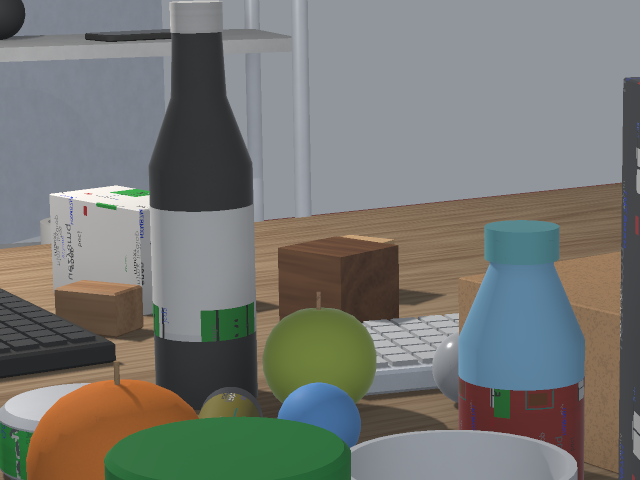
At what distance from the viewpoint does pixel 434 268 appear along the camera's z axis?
4.683 feet

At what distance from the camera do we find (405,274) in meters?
1.41

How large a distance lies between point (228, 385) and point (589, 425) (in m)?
0.22

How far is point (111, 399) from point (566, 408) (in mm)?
195

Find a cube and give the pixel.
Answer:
[340, 277]

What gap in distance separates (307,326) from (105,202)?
0.36 m

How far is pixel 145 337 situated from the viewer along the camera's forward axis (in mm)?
1200

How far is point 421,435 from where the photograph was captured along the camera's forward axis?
679mm

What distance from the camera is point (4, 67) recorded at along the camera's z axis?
5571 mm

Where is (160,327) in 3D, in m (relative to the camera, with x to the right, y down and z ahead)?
(-0.092, 0.050, 1.019)

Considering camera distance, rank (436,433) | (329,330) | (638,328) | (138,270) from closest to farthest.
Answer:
(436,433), (638,328), (329,330), (138,270)

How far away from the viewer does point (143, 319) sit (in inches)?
49.46

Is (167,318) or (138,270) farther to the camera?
(138,270)

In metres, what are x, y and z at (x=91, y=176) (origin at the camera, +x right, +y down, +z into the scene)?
(-0.776, -0.216, 6.013)

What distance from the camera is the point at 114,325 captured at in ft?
3.93

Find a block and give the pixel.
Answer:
(101, 306)

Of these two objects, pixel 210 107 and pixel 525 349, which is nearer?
pixel 525 349

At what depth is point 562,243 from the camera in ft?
5.02

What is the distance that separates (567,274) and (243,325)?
188 millimetres
